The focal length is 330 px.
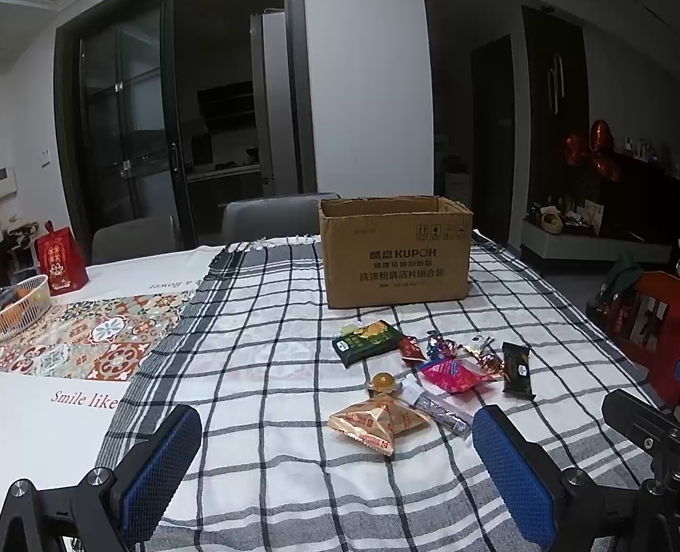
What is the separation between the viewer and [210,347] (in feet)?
1.477

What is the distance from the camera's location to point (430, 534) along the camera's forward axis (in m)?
0.192

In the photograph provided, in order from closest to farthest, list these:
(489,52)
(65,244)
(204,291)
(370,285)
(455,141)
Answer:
(370,285), (204,291), (65,244), (489,52), (455,141)

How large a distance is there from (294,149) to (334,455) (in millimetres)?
1607

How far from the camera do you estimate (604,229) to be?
2231mm

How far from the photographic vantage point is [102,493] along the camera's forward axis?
5.1 cm

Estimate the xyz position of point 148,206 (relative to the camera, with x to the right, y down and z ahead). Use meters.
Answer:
(-1.142, -0.449, 1.709)

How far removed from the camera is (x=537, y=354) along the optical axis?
389 millimetres

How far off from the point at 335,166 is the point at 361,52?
24.57 inches

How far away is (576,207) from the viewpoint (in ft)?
7.497

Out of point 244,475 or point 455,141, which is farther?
point 455,141

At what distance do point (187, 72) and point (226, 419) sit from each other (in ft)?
13.165

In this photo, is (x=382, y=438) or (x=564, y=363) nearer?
(x=382, y=438)

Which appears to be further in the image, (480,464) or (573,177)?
(573,177)

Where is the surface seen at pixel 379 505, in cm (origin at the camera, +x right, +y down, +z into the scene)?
(3.4, 18.8, 22.2)

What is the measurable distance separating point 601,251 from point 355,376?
113.23 inches

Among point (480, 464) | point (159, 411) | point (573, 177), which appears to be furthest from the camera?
point (573, 177)

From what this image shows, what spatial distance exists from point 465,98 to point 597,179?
5.867ft

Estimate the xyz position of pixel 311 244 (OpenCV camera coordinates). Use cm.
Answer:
(-7.3, -8.3, 86.0)

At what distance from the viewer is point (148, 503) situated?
0.060 meters

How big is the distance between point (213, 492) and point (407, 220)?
0.423 metres

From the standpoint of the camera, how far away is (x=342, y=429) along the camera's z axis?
280mm

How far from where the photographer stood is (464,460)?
25.6 centimetres
